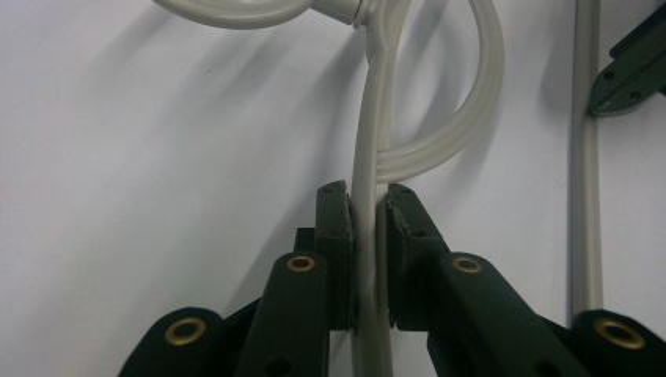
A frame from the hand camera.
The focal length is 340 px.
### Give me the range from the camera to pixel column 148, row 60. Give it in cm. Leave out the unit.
15.3

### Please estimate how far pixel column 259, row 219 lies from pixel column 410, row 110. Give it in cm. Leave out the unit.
7.8

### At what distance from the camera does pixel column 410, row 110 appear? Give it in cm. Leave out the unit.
14.7

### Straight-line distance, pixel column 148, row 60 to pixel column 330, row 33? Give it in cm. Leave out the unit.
8.5

